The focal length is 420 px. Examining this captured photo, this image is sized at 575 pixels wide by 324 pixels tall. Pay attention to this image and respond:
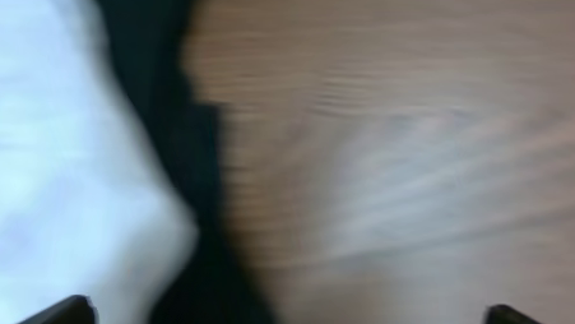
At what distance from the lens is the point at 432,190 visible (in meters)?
0.226

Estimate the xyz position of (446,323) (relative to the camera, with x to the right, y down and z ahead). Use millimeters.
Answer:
(85, 86, 216)

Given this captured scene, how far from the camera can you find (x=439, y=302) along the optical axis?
21.8 centimetres

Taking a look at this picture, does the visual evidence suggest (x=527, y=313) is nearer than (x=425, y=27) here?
Yes

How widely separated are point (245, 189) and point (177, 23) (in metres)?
0.103

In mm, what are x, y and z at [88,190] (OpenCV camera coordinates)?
(-103, 15, 214)

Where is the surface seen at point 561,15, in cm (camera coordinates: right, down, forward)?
(15.6, -8.3, 23.3)

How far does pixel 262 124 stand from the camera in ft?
0.783

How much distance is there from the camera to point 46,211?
0.213m

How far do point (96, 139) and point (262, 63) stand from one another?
0.100m

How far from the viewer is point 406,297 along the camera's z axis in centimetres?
21.9

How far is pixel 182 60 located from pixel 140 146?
0.201 ft

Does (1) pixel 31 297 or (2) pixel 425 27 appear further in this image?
(2) pixel 425 27

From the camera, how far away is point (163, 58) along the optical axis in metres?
0.230

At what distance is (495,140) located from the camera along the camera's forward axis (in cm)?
22.7

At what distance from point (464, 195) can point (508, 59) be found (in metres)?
0.082

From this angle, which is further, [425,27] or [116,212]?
[425,27]

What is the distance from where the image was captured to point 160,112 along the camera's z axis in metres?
0.225

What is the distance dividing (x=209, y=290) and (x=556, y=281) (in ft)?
0.607

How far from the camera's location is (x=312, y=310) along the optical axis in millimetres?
222

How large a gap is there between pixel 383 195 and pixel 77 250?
6.41 inches
